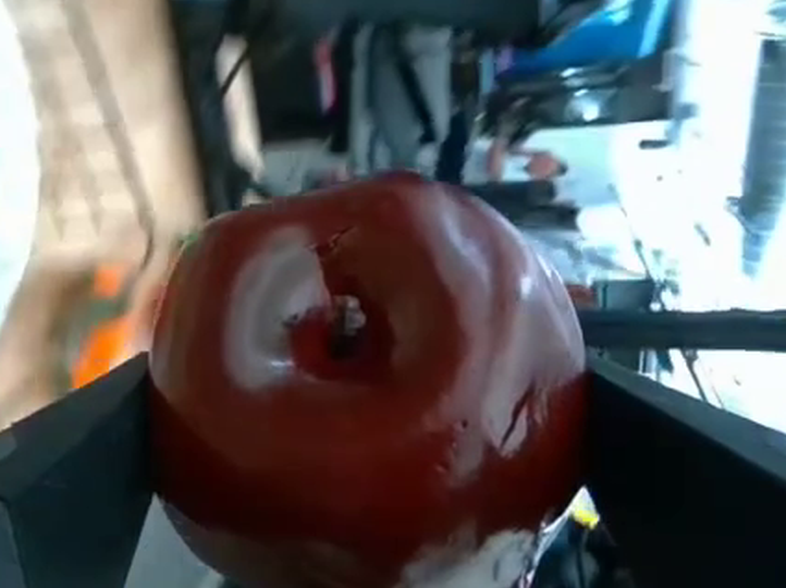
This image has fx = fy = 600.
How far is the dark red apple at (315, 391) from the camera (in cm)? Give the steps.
True size ≈ 6.5 cm
Endpoints: (152, 391), (587, 391)
Size in pixels = 587 - 152 = 435 px
Distance from the camera = focal length × true size / size in pixels = 600 × 6.5 / 435 = 9.0 cm
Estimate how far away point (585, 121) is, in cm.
431.5
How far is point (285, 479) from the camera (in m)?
0.08
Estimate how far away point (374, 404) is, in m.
0.08
